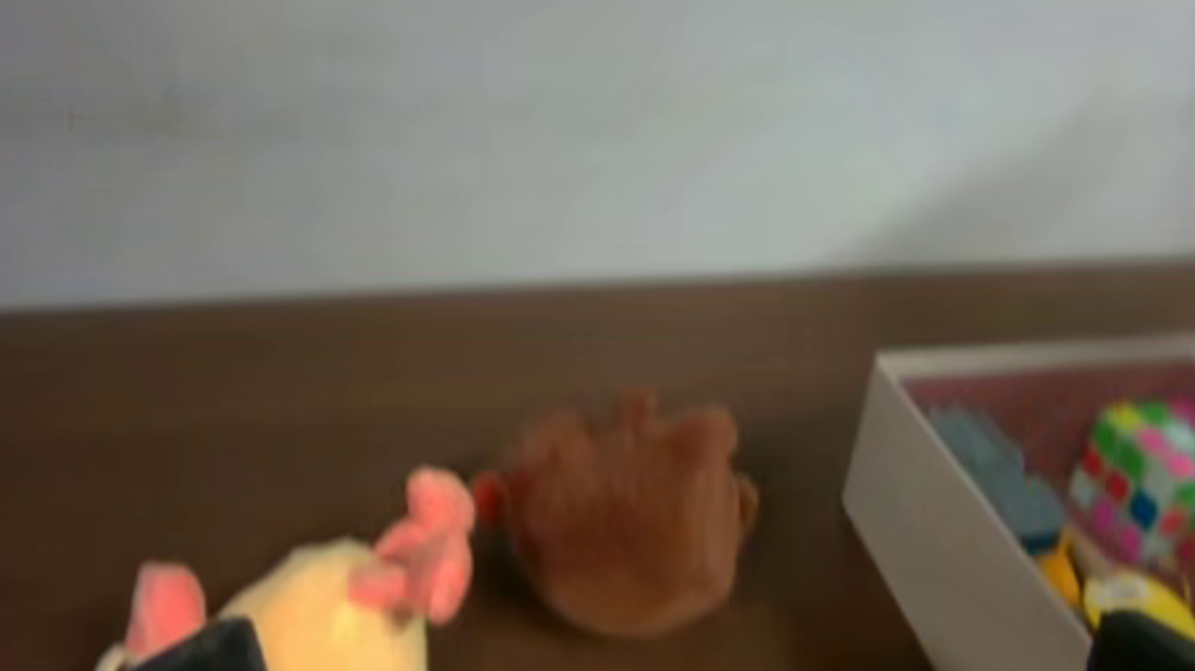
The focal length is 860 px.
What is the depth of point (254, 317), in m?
0.564
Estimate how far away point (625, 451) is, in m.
0.354
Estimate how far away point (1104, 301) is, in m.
0.655
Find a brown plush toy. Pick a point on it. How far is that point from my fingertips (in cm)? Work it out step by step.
Where the fingertips would meet: at (680, 660), depth ~ 9.5 cm
Brown plush toy: at (617, 496), depth ~ 34.5 cm
Ahead = object depth - fingertip depth = 34.5 - 9.5 = 25.0 cm
Right of the fingertips ~ -2.8 cm
Down from the fingertips ~ 2.2 cm
Total distance = sqrt(ahead**2 + right**2 + down**2) = sqrt(25.0**2 + (-2.8)**2 + 2.2**2) = 25.3 cm
